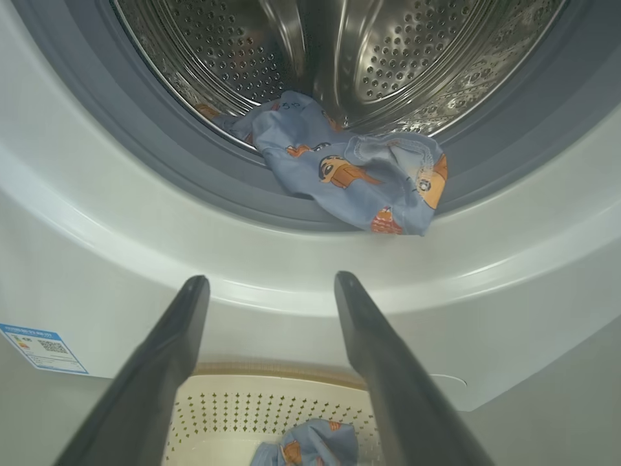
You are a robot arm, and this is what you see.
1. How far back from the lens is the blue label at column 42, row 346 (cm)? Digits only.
30.8
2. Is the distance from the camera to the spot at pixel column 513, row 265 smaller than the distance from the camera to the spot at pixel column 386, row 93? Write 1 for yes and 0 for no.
1
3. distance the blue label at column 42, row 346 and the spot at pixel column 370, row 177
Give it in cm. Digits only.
37.1
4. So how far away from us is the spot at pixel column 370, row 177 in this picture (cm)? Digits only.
23.4
